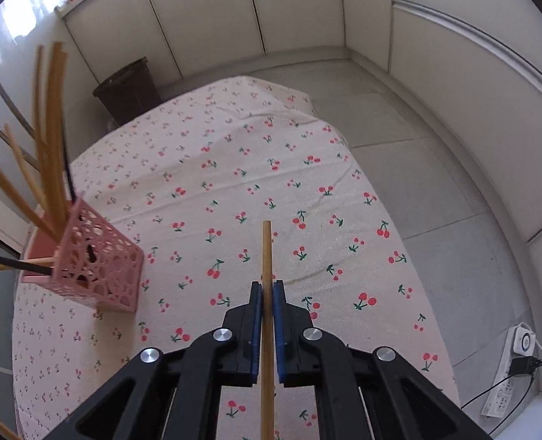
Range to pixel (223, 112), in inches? About 12.4 inches.
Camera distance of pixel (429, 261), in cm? Roughly 40.7 centimetres.
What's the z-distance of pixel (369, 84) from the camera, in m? Approximately 0.797 metres.
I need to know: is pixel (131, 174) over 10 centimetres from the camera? yes
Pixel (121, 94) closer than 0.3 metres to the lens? no
